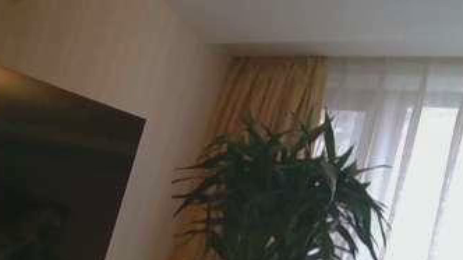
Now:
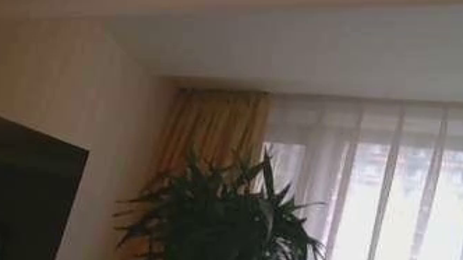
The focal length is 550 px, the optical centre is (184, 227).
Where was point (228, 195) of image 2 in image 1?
[287, 159]
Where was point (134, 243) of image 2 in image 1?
[192, 211]
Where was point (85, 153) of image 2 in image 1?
[142, 120]
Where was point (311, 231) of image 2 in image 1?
[375, 195]
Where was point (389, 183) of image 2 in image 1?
[457, 148]
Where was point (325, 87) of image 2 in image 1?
[388, 47]
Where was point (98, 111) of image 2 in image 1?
[153, 80]
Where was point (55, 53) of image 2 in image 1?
[109, 24]
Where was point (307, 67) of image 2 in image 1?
[369, 27]
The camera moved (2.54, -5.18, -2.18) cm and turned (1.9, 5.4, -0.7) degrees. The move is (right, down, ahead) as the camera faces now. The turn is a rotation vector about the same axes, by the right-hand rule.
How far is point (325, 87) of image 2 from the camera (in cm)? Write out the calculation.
Same point in image 1: (388, 47)
Lens distortion: small
With the camera's turn undone = (388, 47) rotated by (-1.9, -5.4, 0.7) degrees = (331, 74)
Shift in y = 74 - 87 = -13 px
Pixels from centre = 74 - 227 = -153 px
Depth = (focal length × move down - pixels from centre × move ahead) / shift = (550 × (-5.18) - (-153) × (-2.18)) / (-13) = (-2849 - 333.54) / (-13) = -3182.54 / (-13) = 244.8 cm
